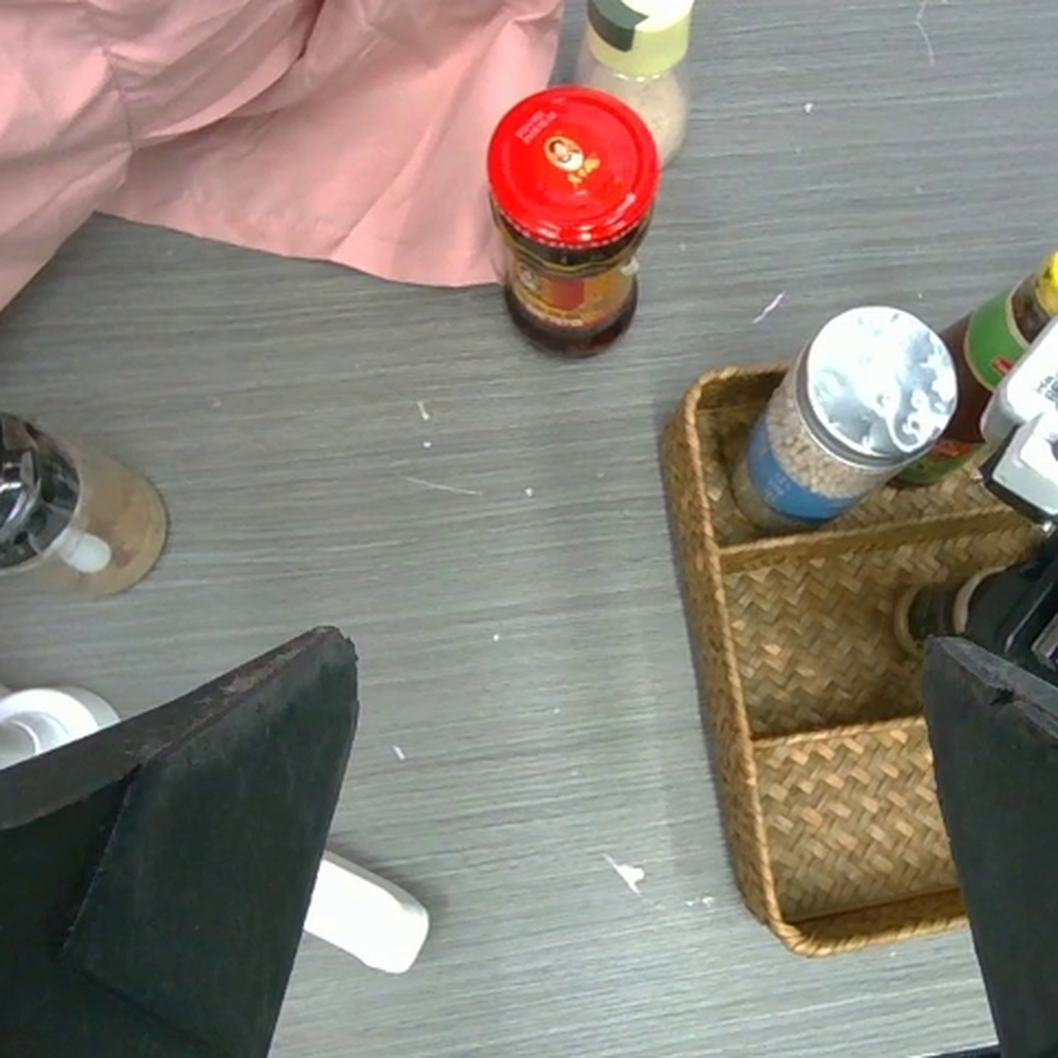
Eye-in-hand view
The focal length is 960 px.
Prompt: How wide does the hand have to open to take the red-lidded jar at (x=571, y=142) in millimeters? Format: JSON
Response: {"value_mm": 58}

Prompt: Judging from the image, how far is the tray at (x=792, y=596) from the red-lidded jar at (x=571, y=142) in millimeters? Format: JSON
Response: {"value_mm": 235}

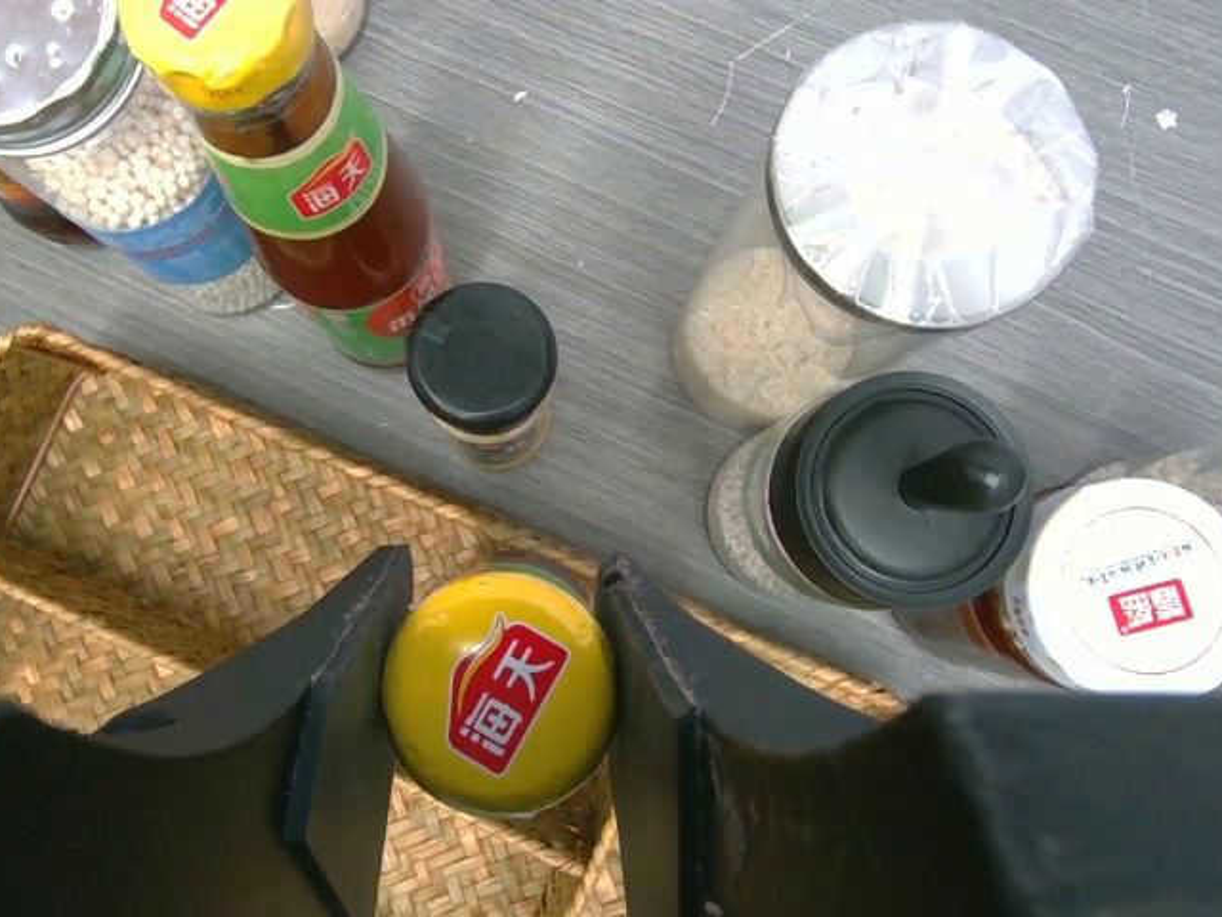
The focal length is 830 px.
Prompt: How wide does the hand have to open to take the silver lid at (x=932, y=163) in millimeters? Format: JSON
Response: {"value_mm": 67}

